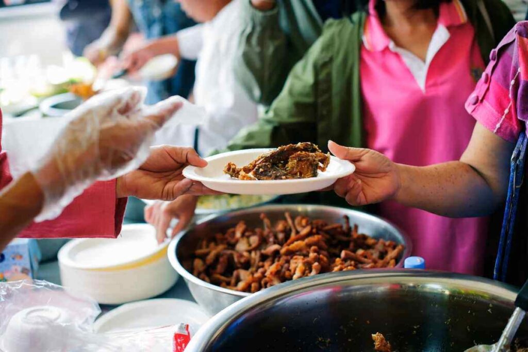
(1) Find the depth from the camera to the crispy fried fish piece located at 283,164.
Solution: 119.5cm
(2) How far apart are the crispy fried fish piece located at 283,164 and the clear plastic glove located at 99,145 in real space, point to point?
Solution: 37.9cm
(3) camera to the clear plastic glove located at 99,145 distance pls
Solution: 88.5cm
